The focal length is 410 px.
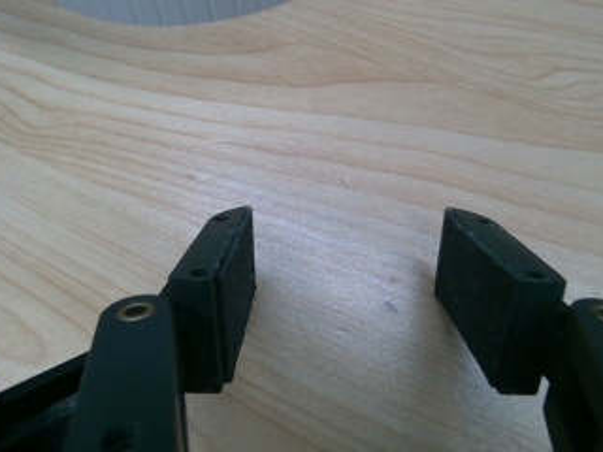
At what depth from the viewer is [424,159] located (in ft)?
0.423

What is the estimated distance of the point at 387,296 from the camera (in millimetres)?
108

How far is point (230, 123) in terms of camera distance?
0.455 feet

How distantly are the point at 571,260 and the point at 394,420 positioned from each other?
6.6cm

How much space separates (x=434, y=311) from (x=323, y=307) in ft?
0.095

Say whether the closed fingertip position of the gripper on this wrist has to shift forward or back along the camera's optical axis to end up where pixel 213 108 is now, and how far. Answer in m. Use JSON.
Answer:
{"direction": "forward", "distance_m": 0.030}

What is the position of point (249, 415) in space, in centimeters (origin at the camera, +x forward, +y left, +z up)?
(9.6, 1.2, -4.4)

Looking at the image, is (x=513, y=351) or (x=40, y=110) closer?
(x=513, y=351)

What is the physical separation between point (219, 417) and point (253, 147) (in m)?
0.079

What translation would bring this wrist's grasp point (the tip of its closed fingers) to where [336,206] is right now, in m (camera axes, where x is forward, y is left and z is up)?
(0.010, 0.002, 0.012)

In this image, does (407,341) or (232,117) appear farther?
(232,117)

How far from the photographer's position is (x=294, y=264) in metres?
0.113

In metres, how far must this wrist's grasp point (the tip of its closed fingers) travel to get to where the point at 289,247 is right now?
0.016

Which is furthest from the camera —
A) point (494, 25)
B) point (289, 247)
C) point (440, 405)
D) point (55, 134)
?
point (494, 25)

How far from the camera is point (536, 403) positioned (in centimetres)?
9.4

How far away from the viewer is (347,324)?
10.5cm

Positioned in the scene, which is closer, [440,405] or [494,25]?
[440,405]

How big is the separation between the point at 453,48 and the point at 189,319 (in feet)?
0.465

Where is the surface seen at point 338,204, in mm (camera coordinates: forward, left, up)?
(122, -11, 6)

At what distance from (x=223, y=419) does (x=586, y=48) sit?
0.590 feet

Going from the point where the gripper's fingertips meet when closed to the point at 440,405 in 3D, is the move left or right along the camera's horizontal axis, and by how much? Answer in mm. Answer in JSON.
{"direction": "right", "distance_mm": 20}

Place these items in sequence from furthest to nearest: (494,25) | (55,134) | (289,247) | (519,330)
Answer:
(494,25) → (55,134) → (289,247) → (519,330)

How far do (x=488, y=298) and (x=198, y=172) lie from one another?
9.2 centimetres

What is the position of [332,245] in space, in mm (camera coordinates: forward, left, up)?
(115, -9, -6)

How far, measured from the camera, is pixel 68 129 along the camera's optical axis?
14.0 cm

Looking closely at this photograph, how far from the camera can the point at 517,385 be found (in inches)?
2.81

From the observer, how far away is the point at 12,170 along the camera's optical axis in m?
0.132
